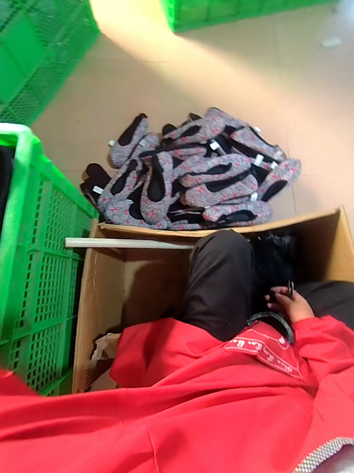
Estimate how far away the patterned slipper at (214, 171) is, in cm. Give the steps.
Edge pixels: (179, 178), (250, 161)
Physical size parallel to the image plane ~ 26.4 cm
Size in pixels = sqrt((250 - 179)**2 + (178 - 161)**2) = 73 px
Focal length ~ 220 px
Depth = focal length * physical size / size in pixels = 220 * 26.4 / 73 = 79.6 cm
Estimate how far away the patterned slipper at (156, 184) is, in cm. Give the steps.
Edge pixels: (160, 152), (155, 224)
Physical size parallel to the image plane ~ 26.4 cm
Size in pixels = sqrt((160 - 155)**2 + (224 - 152)**2) = 72 px
Depth = focal length * physical size / size in pixels = 220 * 26.4 / 72 = 80.7 cm
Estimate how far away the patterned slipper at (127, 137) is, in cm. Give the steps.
Edge pixels: (147, 117), (109, 163)
Physical size parallel to the image plane ~ 25.6 cm
Size in pixels = sqrt((147 - 109)**2 + (163 - 117)**2) = 60 px
Depth = focal length * physical size / size in pixels = 220 * 25.6 / 60 = 93.9 cm
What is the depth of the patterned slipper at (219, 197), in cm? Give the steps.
Edge pixels: (181, 202), (256, 181)
Physical size parallel to the image plane ~ 27.8 cm
Size in pixels = sqrt((256 - 181)**2 + (202 - 181)**2) = 78 px
Depth = focal length * physical size / size in pixels = 220 * 27.8 / 78 = 78.4 cm
